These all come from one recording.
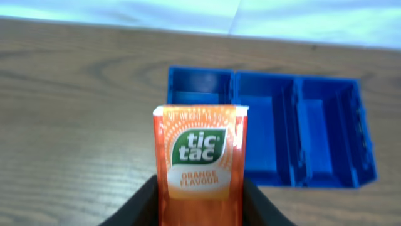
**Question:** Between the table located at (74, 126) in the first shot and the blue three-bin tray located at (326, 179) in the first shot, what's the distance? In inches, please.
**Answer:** Approximately 17.3 in.

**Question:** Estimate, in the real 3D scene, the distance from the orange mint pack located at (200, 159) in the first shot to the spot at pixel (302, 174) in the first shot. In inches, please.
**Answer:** About 10.6 in, straight-line.

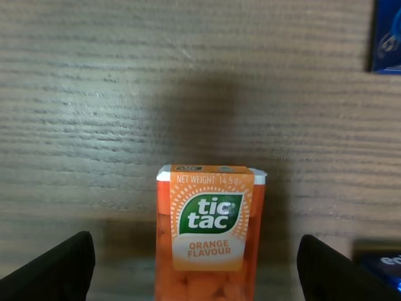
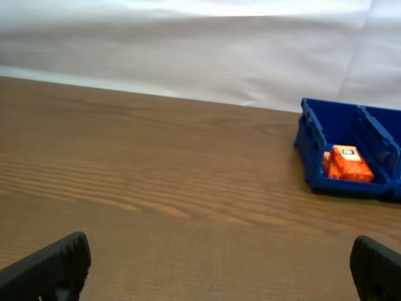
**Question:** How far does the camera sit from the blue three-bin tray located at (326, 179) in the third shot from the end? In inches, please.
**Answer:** Estimated at 13.5 in.

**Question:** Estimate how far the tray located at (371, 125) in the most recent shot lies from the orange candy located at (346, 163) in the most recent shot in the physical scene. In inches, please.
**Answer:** 3.2 in

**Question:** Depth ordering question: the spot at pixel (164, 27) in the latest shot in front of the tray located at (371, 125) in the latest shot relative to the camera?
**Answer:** No.

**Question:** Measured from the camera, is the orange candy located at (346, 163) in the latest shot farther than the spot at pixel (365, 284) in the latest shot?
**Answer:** Yes.

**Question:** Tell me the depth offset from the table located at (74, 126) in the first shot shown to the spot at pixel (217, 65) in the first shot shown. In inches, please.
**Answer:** Roughly 2.7 in.

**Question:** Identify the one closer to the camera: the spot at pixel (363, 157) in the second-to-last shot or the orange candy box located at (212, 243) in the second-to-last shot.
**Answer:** The orange candy box located at (212, 243) in the second-to-last shot, I think.

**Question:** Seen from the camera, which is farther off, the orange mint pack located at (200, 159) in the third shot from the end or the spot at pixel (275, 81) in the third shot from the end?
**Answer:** It would be the spot at pixel (275, 81) in the third shot from the end.

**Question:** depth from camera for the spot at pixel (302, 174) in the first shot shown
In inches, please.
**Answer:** Estimated at 11.3 in.

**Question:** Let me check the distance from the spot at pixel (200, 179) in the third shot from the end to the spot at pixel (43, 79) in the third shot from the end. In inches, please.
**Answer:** Best guess: 16.1 in.

